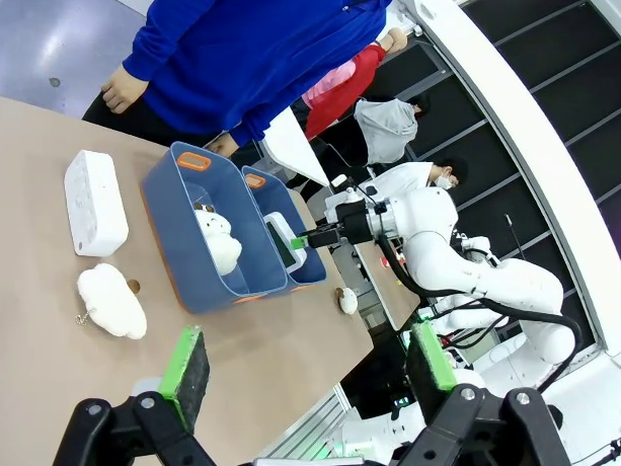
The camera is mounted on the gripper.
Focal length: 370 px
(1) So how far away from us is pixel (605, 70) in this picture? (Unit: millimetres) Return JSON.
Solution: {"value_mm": 2748}
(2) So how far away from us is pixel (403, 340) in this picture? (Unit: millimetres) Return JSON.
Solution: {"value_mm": 1988}
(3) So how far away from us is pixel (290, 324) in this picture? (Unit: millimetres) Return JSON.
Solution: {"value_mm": 782}
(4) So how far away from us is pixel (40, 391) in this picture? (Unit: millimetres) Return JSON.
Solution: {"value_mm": 274}
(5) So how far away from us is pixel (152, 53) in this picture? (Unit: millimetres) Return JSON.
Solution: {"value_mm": 589}
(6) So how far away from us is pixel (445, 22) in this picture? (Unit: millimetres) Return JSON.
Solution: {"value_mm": 3423}
